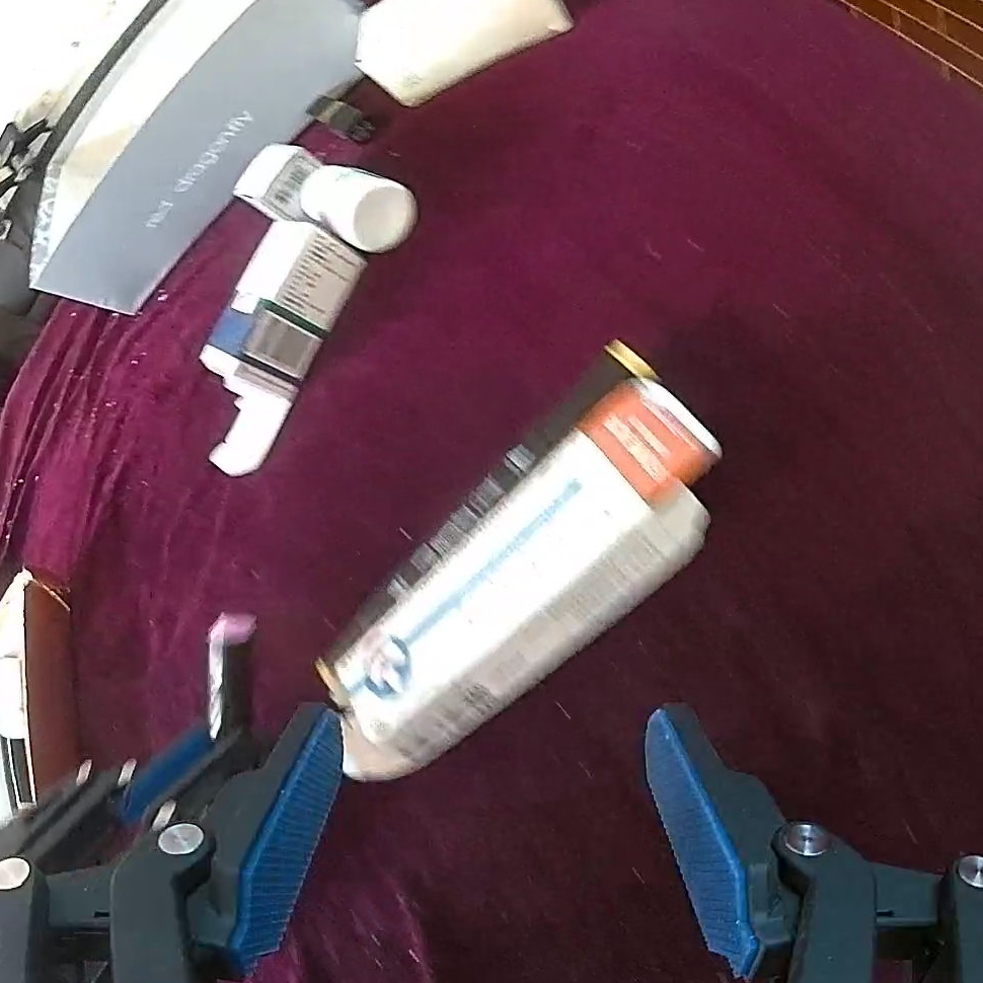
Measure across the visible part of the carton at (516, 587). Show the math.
True size ≈ 5.3 cm
Opposite edges: (446, 521), (581, 648)
Size in the image = √((581 − 446)² + (648 − 521)²) = 185 px
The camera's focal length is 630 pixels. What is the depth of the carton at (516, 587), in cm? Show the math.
Distance from the camera = focal length × true size ÷ size in the image = 630 × 5.3 ÷ 185 = 18.0 cm
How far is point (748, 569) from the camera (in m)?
0.15
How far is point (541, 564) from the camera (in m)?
0.16
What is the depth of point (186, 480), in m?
0.30
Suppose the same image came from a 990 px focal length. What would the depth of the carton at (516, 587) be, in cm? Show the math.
Distance from the camera = focal length × true size ÷ size in the image = 990 × 5.3 ÷ 185 = 28.4 cm
